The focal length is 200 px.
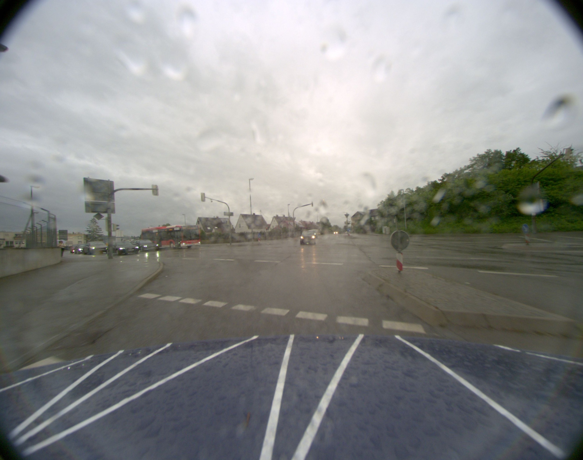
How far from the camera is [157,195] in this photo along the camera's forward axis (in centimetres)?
1947

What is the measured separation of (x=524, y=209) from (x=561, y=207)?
2.92 meters

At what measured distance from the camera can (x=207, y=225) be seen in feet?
258

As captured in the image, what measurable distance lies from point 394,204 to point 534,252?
36.1m

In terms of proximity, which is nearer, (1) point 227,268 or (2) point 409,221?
(1) point 227,268

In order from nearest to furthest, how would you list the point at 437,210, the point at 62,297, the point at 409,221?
the point at 62,297 < the point at 437,210 < the point at 409,221

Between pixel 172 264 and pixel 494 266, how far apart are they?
15.2 metres

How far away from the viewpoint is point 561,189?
78.6 feet

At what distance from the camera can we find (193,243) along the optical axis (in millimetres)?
26151

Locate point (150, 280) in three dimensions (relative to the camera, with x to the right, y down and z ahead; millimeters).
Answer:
(-4907, 1669, 7065)

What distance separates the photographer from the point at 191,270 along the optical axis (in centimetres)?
942

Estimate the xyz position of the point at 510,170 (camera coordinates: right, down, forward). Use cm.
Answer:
(3025, -853, 2841)

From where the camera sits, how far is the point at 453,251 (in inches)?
500

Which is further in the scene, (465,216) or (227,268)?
(465,216)

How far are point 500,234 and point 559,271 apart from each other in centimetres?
2163

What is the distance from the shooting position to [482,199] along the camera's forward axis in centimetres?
2843

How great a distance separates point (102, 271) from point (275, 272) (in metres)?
7.97

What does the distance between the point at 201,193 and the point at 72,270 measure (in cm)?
1523

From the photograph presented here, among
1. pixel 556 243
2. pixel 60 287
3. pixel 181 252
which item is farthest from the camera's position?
pixel 181 252

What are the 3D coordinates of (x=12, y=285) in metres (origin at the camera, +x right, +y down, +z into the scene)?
(-9.37, 1.77, 6.86)

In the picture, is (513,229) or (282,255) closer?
(282,255)

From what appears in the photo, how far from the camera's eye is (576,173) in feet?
77.8

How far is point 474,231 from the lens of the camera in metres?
26.3
